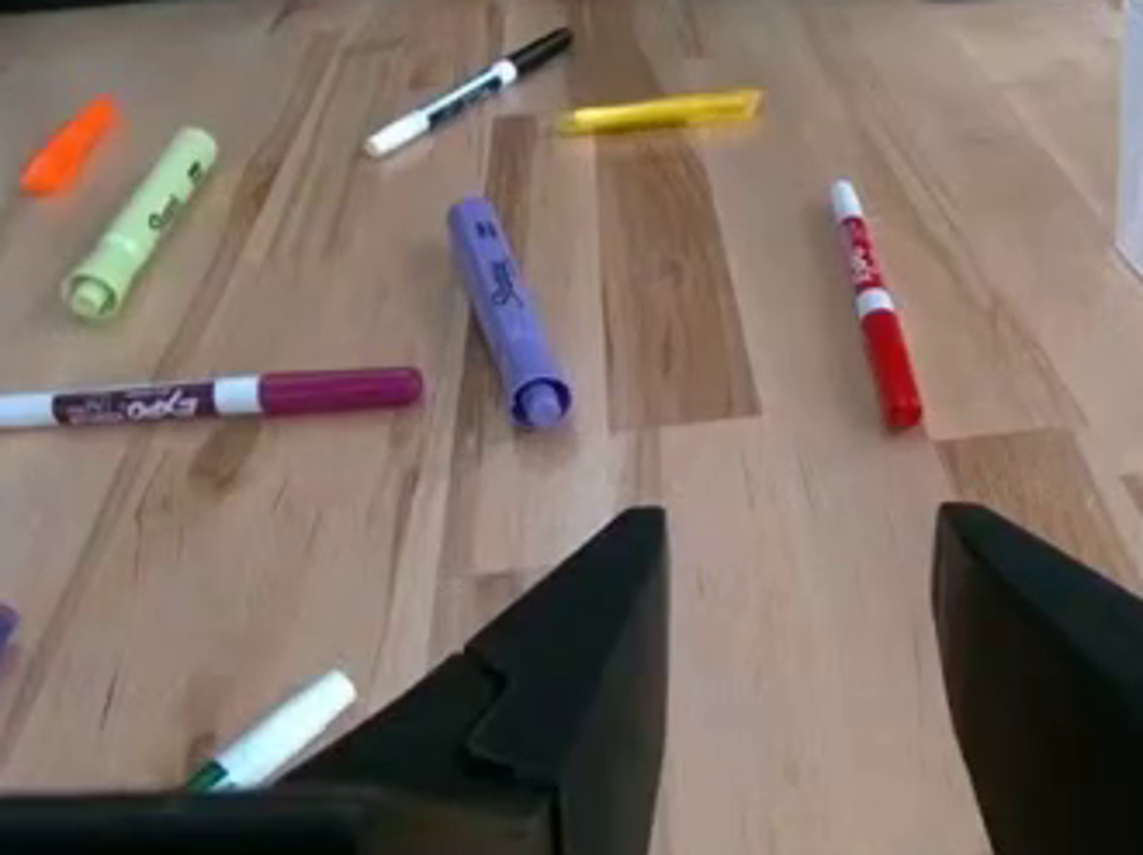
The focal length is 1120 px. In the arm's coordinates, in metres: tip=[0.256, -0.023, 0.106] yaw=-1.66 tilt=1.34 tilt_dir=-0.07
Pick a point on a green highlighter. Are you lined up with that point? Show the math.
Green highlighter: at (105, 275)
Going straight down, the gripper lands: below the picture
Error right in the picture ≈ -0.225 m
Error up in the picture ≈ 0.250 m
Picture right, in the arm's axes = (cos(yaw), sin(yaw)) = (cos(-1.66), sin(-1.66)) = (-0.089, -0.996)
Picture up, in the arm's axes = (-sin(yaw), cos(yaw)) = (0.996, -0.089)
Move = error right × picture right + error up × picture up = -0.225 × (-0.089, -0.996) + 0.250 × (0.996, -0.089) = (0.269, 0.202) m
Goal = tip + move = (0.256, -0.023) + (0.269, 0.202) = (0.525, 0.179) m
Length of the move = √(0.269² + 0.202²) = 0.336 m
Lined up (within 0.02 m)? 0.336 ≥ 0.02, so no
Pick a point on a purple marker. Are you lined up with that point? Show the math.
Purple marker: at (490, 271)
Going straight down, the gripper lands: below the picture
Error right in the picture ≈ -0.089 m
Error up in the picture ≈ 0.234 m
Picture right, in the arm's axes = (cos(yaw), sin(yaw)) = (cos(-1.66), sin(-1.66)) = (-0.089, -0.996)
Picture up, in the arm's axes = (-sin(yaw), cos(yaw)) = (0.996, -0.089)
Move = error right × picture right + error up × picture up = -0.089 × (-0.089, -0.996) + 0.234 × (0.996, -0.089) = (0.241, 0.068) m
Goal = tip + move = (0.256, -0.023) + (0.241, 0.068) = (0.497, 0.045) m
Length of the move = √(0.241² + 0.068²) = 0.250 m
Lined up (within 0.02 m)? 0.250 ≥ 0.02, so no
